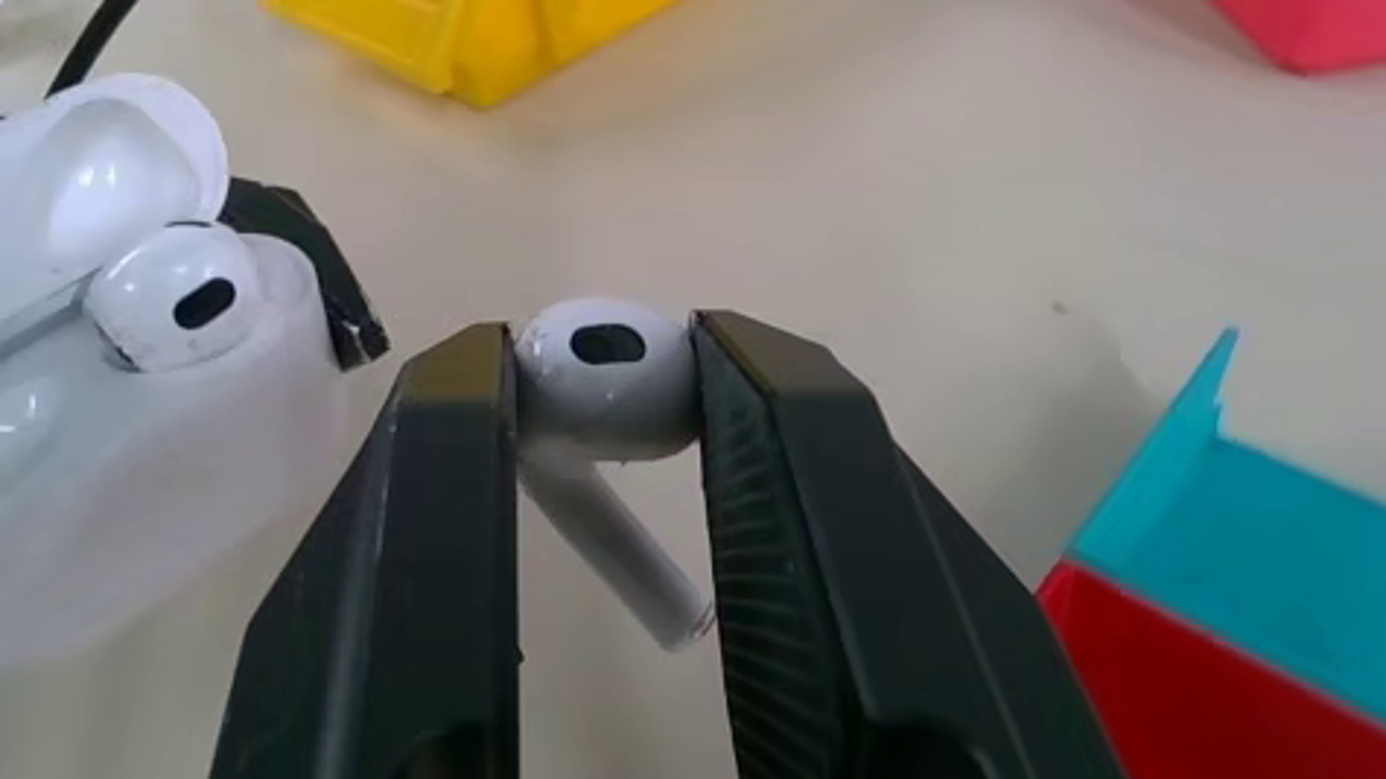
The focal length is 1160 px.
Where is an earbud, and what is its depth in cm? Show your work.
Pixel: (173, 299)
Edges: (113, 346), (249, 251)
Size in pixels = √((249 - 113)² + (346 - 251)²) = 166 px
Real size ≈ 1.7 cm
Depth = focal length × real size / size in pixels = 1160 × 1.7 / 166 = 11.9 cm
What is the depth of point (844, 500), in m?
0.069
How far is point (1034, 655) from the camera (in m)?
0.061
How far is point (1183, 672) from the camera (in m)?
0.176
